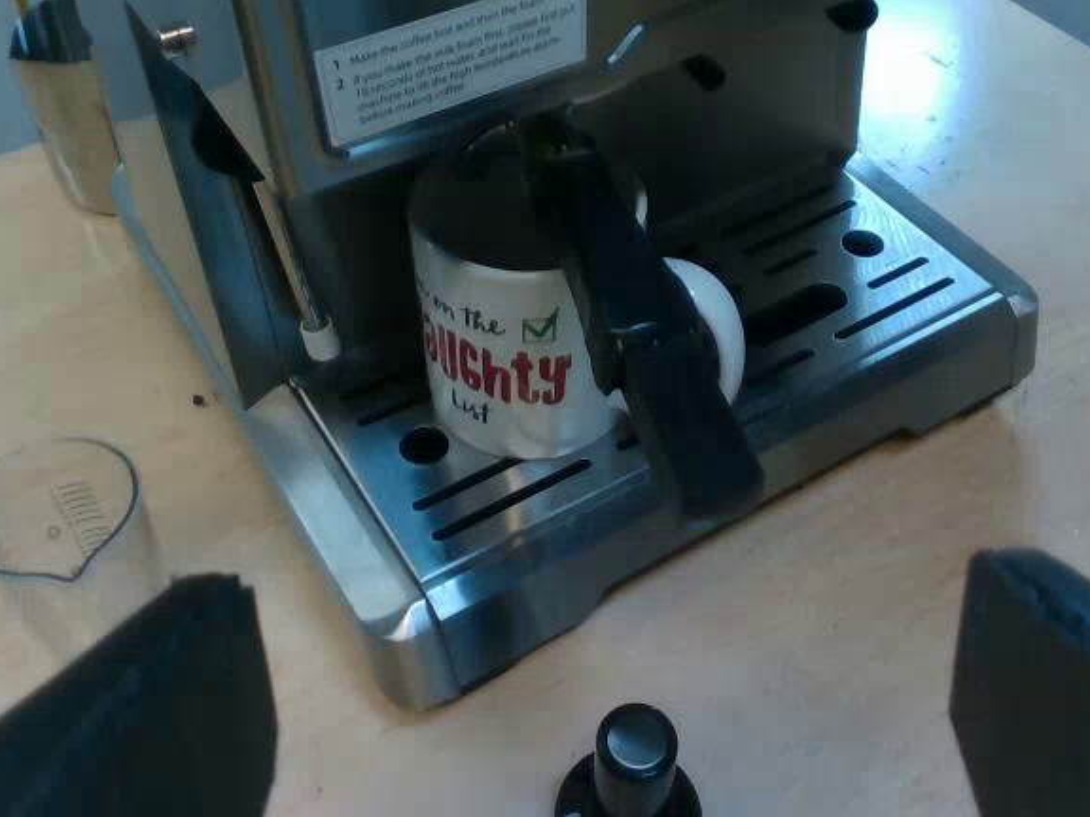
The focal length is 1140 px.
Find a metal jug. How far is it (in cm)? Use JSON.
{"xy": [67, 97], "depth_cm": 54.8}
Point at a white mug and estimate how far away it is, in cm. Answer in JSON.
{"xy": [502, 365], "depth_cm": 38.6}
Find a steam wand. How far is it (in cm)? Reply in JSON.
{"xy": [292, 267], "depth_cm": 39.5}
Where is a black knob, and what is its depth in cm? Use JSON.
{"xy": [632, 761], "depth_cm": 33.7}
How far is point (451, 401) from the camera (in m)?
0.42
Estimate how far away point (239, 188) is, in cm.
38.6
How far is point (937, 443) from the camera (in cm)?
50.8
